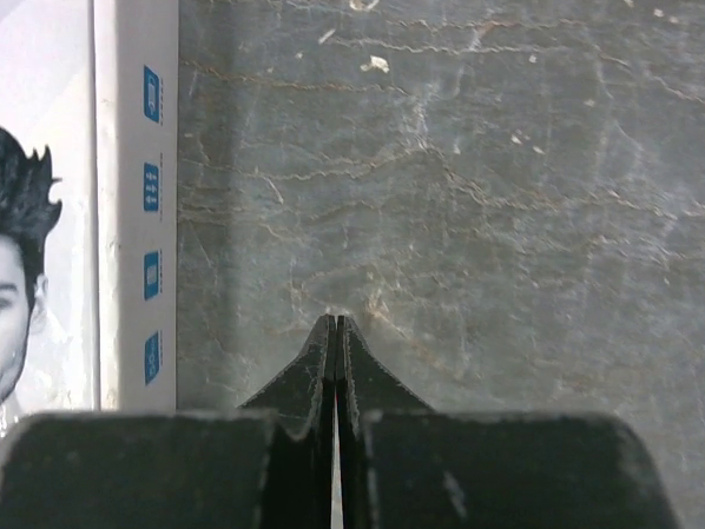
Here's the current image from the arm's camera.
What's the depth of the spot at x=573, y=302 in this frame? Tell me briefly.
Approximately 8.0 inches.
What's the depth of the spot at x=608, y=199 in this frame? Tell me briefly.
Approximately 7.8 inches.
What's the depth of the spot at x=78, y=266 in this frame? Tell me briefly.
Approximately 4.9 inches.
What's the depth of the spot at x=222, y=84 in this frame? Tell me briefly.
Approximately 7.1 inches.
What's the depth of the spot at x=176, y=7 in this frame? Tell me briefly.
Approximately 6.7 inches.
